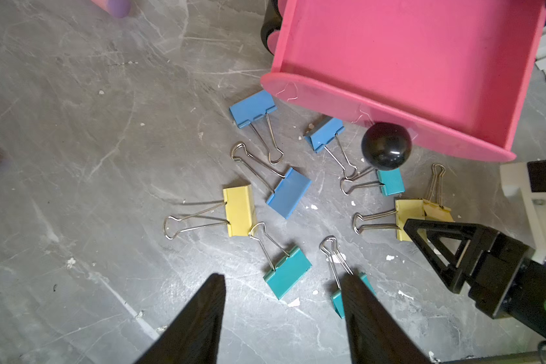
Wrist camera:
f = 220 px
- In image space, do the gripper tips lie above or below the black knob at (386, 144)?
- below
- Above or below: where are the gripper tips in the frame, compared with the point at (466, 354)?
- above
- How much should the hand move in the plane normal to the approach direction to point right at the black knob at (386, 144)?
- 65 mm to the right, 38 mm up
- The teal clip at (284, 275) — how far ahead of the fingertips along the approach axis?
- roughly 102 mm
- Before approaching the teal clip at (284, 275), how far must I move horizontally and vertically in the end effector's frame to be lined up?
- 5 mm to the right, 126 mm down
